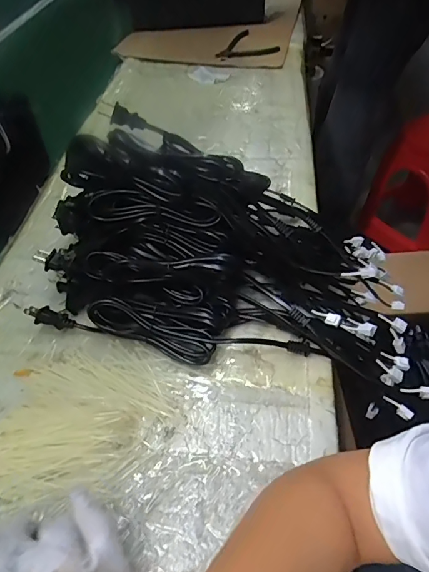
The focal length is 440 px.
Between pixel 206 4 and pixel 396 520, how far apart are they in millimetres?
1308

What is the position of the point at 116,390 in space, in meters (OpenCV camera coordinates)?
(-0.097, 0.103, 0.436)

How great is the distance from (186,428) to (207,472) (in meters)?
0.045

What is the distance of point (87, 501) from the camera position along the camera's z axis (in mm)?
319

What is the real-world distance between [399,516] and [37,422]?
0.313 metres

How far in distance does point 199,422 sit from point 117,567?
14.2 centimetres

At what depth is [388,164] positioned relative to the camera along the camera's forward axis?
1.416 m

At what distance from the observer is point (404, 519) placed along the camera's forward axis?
0.814ft

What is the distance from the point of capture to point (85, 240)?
20.26 inches

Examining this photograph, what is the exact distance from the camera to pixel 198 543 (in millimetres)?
349

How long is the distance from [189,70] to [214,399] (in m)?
0.801

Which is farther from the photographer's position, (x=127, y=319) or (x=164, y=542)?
(x=127, y=319)

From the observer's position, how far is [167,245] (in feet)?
1.659

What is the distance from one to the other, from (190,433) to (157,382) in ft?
0.200

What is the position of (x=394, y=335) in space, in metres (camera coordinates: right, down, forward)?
(0.207, 0.056, 0.506)

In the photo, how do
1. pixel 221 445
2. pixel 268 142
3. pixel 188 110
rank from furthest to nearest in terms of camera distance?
1. pixel 188 110
2. pixel 268 142
3. pixel 221 445

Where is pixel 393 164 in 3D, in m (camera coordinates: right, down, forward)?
(0.571, -0.387, 1.407)

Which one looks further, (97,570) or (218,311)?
(218,311)

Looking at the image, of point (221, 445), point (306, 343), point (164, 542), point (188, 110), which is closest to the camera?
point (164, 542)

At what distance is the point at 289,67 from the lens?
0.969 metres

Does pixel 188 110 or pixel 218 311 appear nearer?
pixel 218 311

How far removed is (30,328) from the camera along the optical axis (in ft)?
1.625

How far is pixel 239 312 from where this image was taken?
49.4 cm
